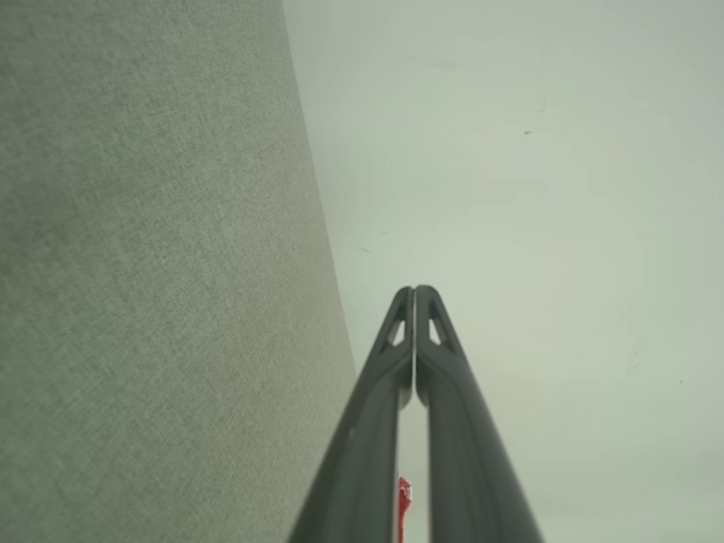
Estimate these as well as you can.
Depth reading at the point at (283,424) in cm? Leave out the unit.
=> 33.8
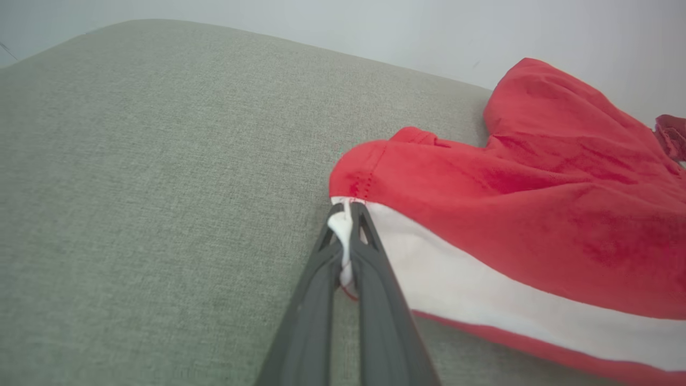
Depth reading at the point at (443,169) in cm? Leave out the unit.
=> 17.6
